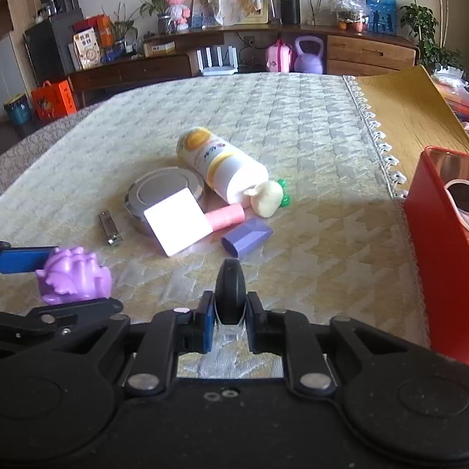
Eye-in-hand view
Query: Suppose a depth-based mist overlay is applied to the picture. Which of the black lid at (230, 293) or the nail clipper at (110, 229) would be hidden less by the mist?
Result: the black lid
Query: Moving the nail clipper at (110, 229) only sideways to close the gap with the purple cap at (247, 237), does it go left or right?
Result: right
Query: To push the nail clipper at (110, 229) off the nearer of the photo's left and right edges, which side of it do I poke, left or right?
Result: right
